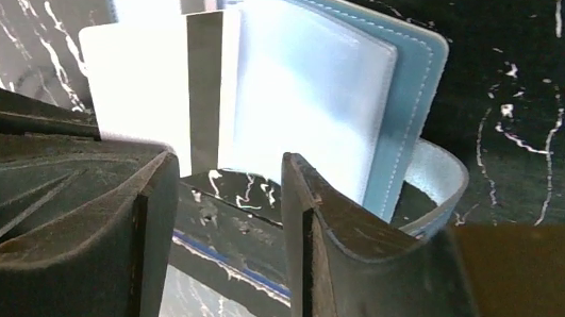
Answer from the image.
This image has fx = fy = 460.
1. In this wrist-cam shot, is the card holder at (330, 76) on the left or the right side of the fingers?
right
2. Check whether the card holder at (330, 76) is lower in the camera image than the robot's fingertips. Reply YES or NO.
NO
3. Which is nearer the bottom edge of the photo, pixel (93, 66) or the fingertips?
the fingertips
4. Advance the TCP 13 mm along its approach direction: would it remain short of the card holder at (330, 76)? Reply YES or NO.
YES
